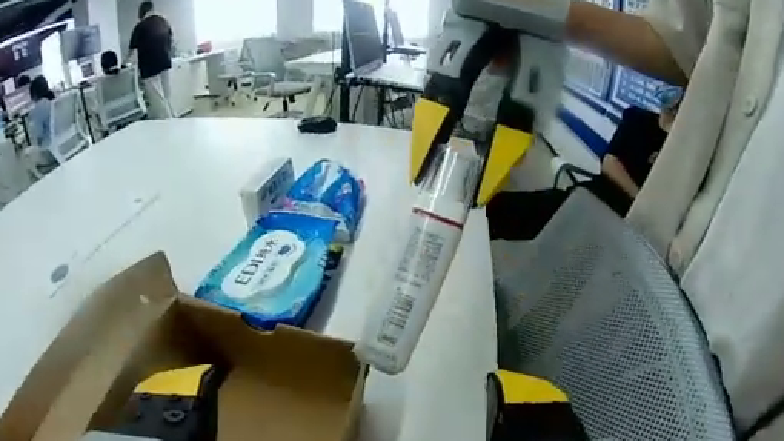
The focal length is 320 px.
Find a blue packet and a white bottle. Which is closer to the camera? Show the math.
Blue packet: pixel (271, 277), depth ≈ 31.2 cm
White bottle: pixel (401, 311), depth ≈ 14.8 cm
Compare the depths: 14.8 < 31.2
Answer: white bottle
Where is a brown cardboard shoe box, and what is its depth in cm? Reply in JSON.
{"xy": [292, 391], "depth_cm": 25.2}
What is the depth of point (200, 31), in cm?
397.0
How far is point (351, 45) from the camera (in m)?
0.849
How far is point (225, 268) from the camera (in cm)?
33.2
